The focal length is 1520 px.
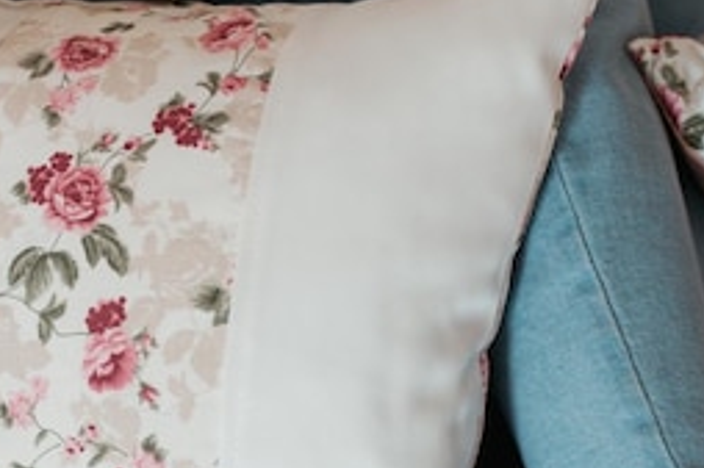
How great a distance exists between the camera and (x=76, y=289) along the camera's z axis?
0.70 m

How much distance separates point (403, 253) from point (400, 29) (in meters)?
0.11

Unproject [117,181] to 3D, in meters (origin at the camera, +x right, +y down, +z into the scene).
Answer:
(-0.11, -0.02, 0.71)

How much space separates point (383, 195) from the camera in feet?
2.27

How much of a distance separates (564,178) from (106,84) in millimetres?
228

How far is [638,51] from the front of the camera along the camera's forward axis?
32.3 inches

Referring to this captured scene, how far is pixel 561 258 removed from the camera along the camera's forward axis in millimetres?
752

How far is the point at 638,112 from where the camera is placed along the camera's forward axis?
789 millimetres

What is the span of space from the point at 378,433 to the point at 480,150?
138 millimetres

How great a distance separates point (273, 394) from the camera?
67 centimetres

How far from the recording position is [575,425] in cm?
74

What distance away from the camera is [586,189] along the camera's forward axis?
0.76m

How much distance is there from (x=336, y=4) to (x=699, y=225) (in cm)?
23

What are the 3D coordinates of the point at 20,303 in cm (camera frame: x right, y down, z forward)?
(-16, 3, 71)

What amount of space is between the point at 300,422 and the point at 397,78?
0.54 feet

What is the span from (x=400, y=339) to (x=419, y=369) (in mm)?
17

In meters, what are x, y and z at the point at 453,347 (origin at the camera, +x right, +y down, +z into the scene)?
(0.05, 0.05, 0.70)

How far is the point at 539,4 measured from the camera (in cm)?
72
